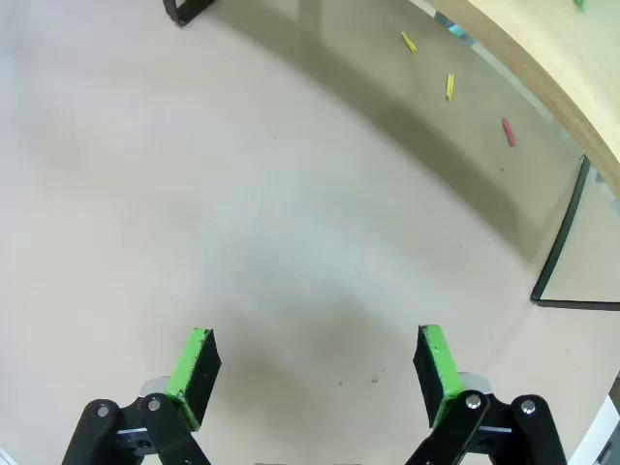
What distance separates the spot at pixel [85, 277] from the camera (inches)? ~8.8 in
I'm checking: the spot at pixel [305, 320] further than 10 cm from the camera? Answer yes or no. Yes
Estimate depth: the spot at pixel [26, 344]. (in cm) ~21.2 cm
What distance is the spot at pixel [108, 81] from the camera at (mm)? ~239 mm
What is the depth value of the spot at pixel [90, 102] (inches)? ~9.3 in
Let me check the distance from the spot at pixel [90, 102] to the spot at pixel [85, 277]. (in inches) ~5.6 in
